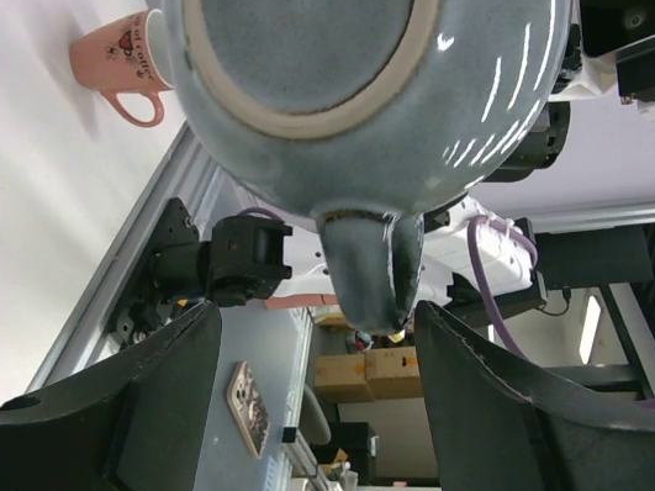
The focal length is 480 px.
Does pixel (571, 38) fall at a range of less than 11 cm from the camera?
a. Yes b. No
b. No
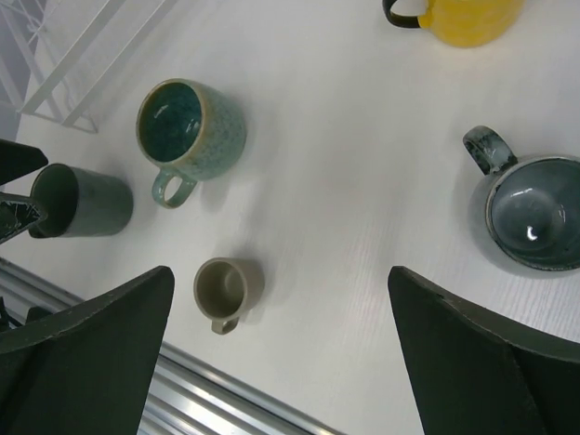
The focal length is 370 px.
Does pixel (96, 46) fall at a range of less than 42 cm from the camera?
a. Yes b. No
b. No
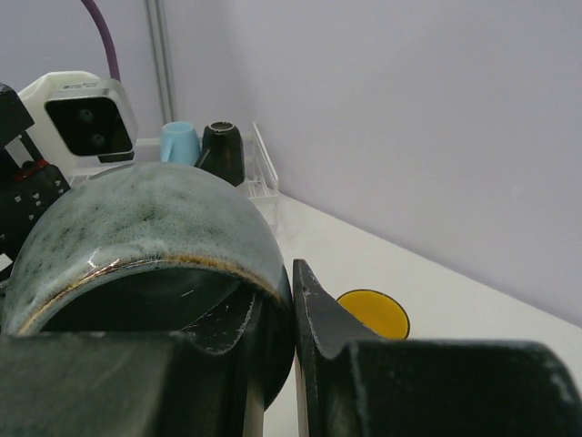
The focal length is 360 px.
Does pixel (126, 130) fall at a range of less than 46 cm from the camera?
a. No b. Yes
b. Yes
